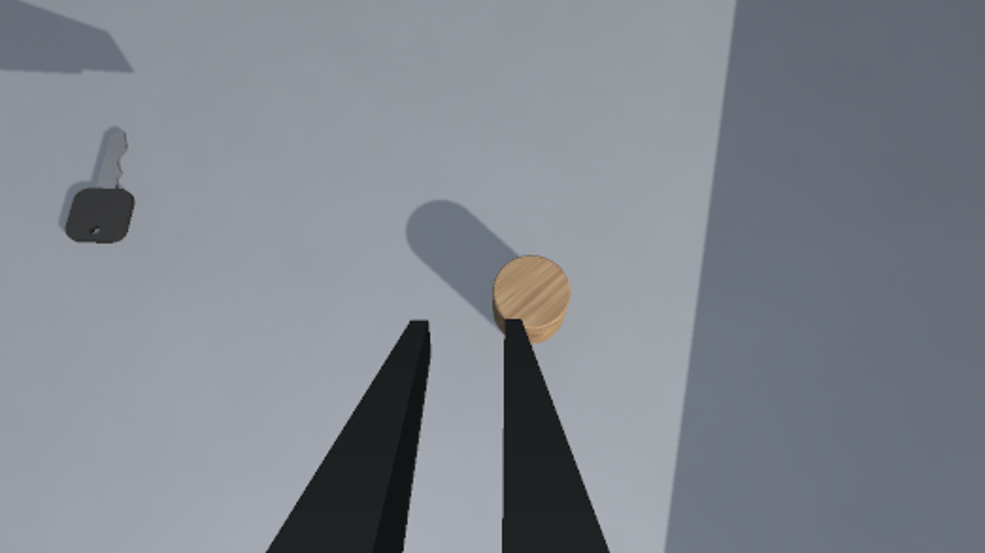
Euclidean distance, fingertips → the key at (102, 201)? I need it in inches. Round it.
About 8 inches.
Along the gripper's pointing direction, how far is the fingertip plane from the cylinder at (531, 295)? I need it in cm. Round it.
7 centimetres along the approach axis.
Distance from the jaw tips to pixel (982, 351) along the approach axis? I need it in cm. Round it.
Roughly 8 centimetres ahead of the tips.
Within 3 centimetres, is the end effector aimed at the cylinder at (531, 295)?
no
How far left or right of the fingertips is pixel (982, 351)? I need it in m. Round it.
0.20 metres right, approximately.
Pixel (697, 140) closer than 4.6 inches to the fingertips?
no
